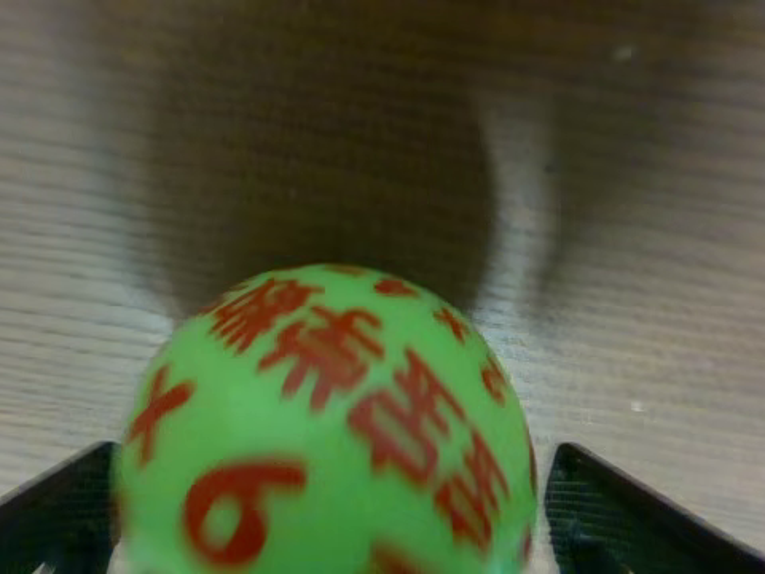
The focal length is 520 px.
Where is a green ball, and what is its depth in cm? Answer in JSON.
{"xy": [327, 455], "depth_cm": 5.6}
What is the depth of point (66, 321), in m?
0.113
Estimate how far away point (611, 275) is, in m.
0.101
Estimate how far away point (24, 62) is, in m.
0.086
